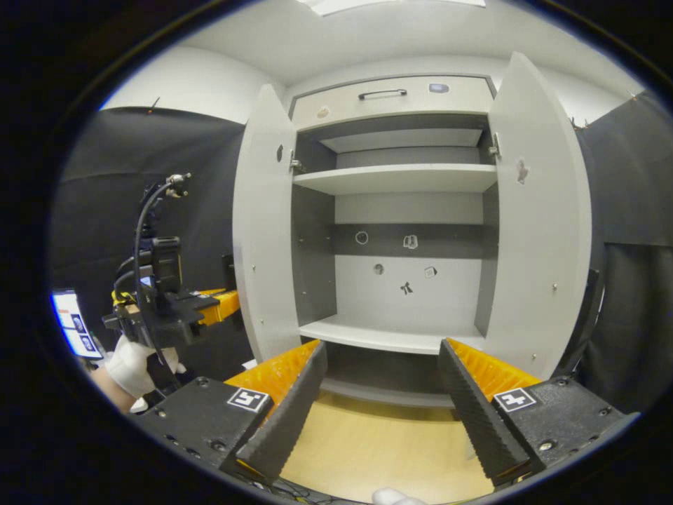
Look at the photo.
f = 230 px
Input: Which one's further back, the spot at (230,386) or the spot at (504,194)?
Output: The spot at (504,194).
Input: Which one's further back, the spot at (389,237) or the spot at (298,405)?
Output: The spot at (389,237).
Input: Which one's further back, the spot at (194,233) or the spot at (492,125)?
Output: The spot at (194,233).
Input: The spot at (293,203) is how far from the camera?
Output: Approximately 55.2 cm.
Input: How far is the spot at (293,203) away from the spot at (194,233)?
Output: Approximately 46.4 cm.
